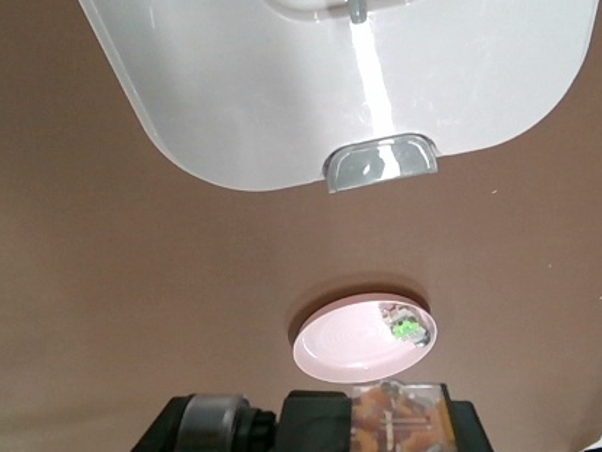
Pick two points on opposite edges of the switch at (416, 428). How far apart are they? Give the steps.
Real span ≈ 2.3 cm
Edge pixels: (351, 428), (452, 428)
Span in pixels = 452 - 351 = 101 px
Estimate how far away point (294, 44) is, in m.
0.26
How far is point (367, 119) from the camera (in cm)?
30.0
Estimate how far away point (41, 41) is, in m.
0.39
